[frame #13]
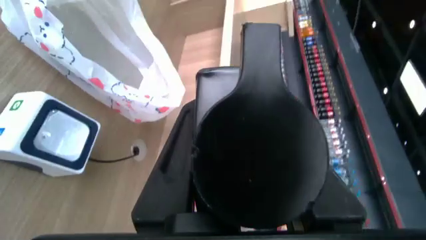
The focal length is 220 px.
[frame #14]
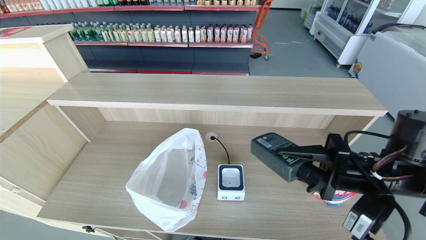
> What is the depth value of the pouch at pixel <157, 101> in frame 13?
Approximately 420 millimeters.
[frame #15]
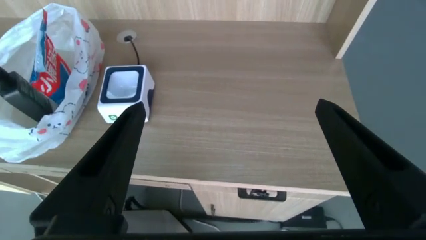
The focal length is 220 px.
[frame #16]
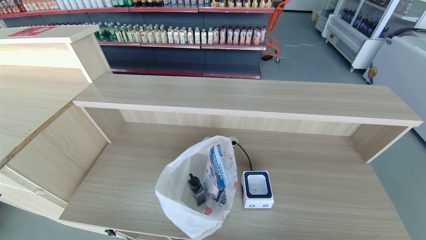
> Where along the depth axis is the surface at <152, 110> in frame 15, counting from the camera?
About 485 millimeters from the camera.
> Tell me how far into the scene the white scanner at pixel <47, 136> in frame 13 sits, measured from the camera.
The white scanner at pixel <47, 136> in frame 13 sits about 291 millimeters away.
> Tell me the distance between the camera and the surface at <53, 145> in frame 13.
Roughly 296 millimeters from the viewpoint.
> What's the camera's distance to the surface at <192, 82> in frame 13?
The camera is 768 millimeters from the surface at <192, 82> in frame 13.
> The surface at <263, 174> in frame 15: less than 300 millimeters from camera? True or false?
False
